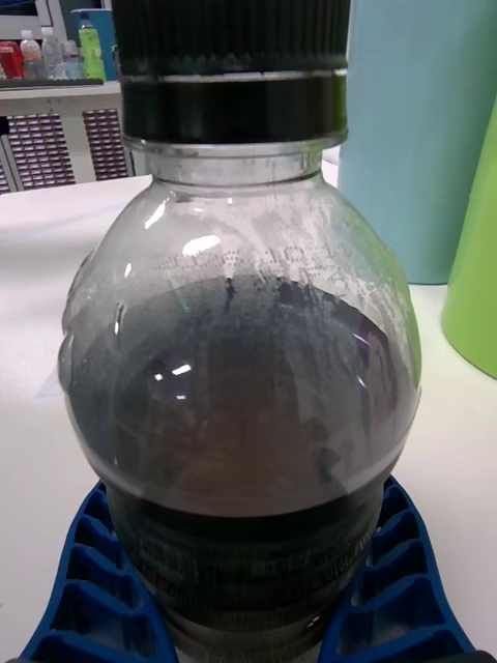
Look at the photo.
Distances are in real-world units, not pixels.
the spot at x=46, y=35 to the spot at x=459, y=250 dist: 3.71 m
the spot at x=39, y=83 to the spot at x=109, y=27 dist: 0.45 m
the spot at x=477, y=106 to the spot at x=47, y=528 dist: 0.36 m
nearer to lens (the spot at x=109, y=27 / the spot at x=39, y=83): the spot at x=39, y=83
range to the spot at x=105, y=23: 1.44 m
